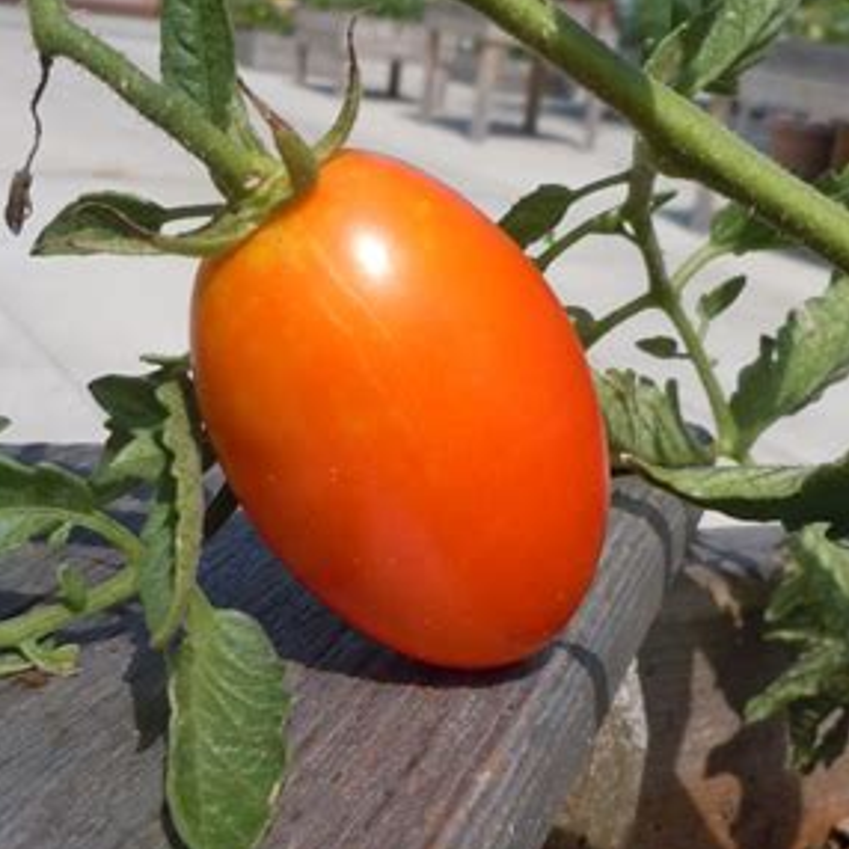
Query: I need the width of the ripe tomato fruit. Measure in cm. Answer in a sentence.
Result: The real-world width of the ripe tomato fruit is close to 4.7 centimetres.
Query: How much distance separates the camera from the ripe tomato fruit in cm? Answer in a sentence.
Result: The camera is separated from the ripe tomato fruit by 35.9 centimetres.
